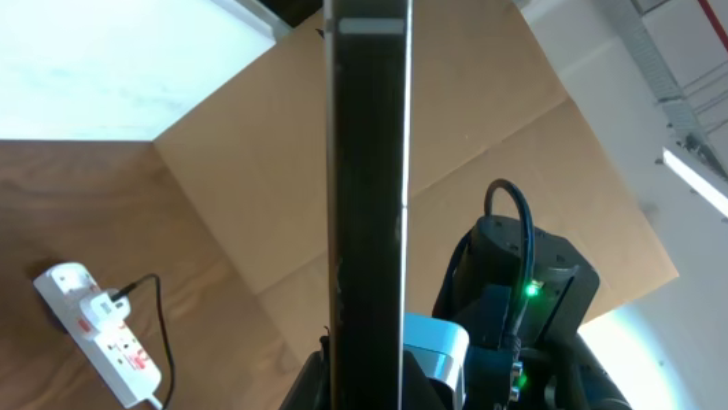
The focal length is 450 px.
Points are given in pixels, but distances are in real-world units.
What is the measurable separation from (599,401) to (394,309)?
24.8cm

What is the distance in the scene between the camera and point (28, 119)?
66.0cm

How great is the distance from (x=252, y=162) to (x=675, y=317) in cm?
349.8

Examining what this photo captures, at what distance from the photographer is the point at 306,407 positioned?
6.8 cm

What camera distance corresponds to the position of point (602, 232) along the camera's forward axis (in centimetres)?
85.4

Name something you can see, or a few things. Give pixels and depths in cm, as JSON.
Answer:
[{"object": "cardboard sheet", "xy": [274, 176], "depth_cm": 95.7}, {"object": "phone", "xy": [369, 176], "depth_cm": 5.8}, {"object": "socket strip", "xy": [95, 329], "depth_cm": 55.2}]

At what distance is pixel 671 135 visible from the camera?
3048 millimetres

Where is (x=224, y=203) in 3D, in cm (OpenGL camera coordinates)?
(-30.7, 0.2, -98.6)

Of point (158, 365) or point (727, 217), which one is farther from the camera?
point (727, 217)

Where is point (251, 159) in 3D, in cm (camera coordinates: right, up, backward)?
(-24.0, 9.6, -96.0)

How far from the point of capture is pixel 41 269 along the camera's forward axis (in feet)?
1.915

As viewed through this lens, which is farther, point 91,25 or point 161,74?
point 161,74

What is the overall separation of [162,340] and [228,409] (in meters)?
0.161

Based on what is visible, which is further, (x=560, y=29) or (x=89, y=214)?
(x=560, y=29)

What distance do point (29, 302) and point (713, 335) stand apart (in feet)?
13.292

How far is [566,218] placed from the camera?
862mm

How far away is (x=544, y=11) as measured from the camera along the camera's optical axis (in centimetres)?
306.0

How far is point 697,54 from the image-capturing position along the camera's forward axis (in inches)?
105.80
